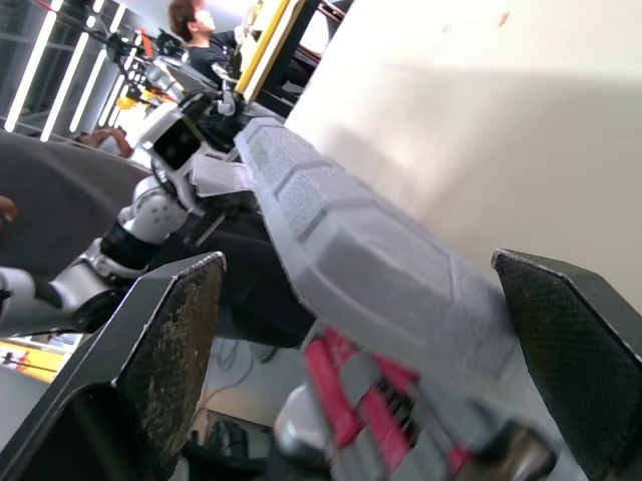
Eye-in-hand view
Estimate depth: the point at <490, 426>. The camera sees the point at <490, 426> at a depth of 15.9 cm.
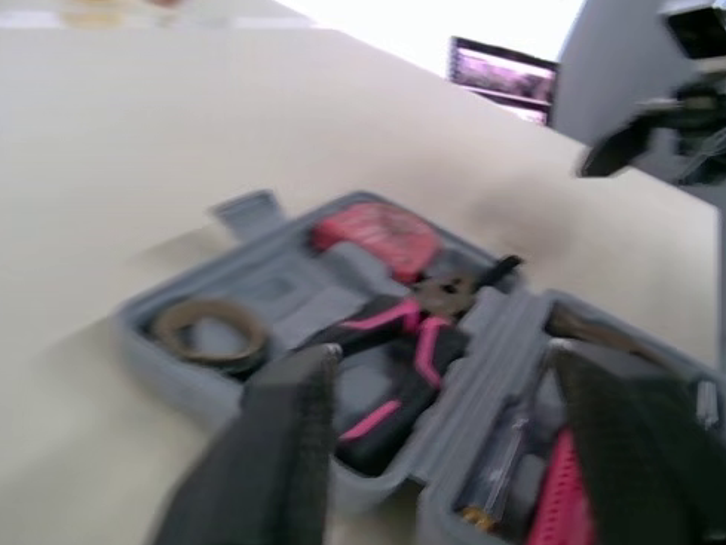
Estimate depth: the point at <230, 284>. The camera sees the point at <230, 284> at a depth of 23.8 cm.
